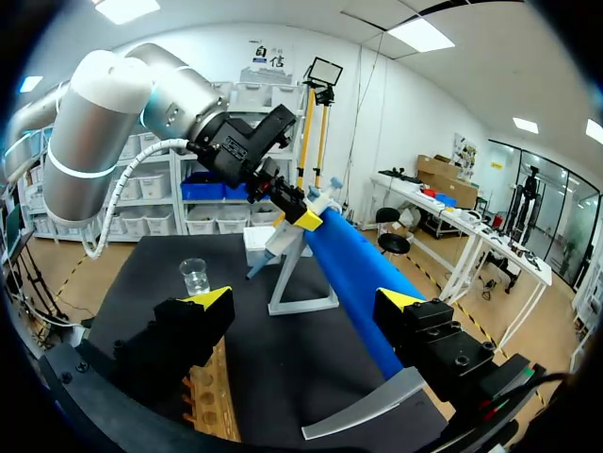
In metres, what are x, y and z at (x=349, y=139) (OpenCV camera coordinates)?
(0.562, -1.045, 2.383)

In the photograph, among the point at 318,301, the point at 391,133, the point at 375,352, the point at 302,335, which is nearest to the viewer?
the point at 375,352

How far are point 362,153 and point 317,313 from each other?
8.169 ft

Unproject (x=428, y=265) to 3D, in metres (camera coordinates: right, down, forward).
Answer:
(1.448, 0.536, 1.986)

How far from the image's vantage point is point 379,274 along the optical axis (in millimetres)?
161

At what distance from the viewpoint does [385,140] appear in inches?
99.77

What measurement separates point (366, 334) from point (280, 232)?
0.607ft

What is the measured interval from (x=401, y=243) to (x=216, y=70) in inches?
104.74

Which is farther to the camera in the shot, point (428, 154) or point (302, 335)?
point (428, 154)

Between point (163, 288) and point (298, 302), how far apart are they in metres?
0.36

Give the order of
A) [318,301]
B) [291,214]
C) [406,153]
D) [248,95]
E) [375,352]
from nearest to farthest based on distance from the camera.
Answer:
[375,352], [291,214], [318,301], [248,95], [406,153]

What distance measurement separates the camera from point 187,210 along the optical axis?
1.82 m

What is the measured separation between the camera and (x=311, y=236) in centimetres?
29.8

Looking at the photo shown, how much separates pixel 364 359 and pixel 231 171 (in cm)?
39.4

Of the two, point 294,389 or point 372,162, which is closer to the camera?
point 294,389

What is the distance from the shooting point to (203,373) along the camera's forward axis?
0.18 m

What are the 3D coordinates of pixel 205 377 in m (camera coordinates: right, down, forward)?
(-0.133, 0.210, 0.177)

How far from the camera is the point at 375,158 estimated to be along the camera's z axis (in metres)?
2.60

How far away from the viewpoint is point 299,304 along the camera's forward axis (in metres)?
0.43

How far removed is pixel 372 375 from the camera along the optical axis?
0.27 m

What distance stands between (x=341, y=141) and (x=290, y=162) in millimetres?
738

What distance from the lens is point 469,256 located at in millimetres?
2160

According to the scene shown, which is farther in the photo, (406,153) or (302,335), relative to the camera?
(406,153)
